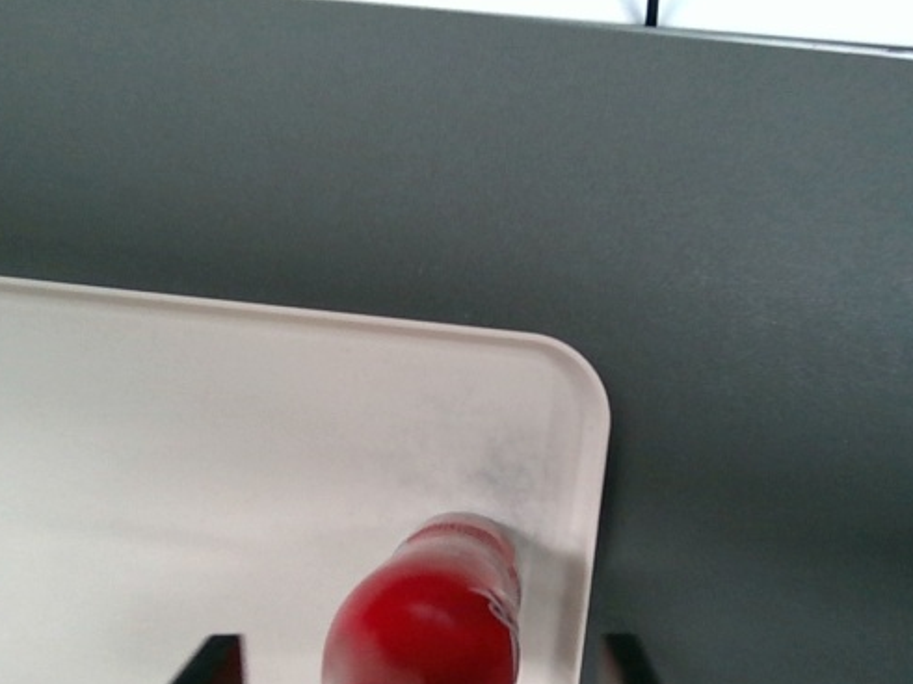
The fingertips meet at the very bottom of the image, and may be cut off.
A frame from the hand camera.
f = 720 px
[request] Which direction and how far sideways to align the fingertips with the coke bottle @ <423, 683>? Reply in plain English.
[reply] 0.002 metres right, more or less.
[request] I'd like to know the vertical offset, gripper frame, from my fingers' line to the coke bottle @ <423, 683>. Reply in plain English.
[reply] Jog 0.005 metres down.
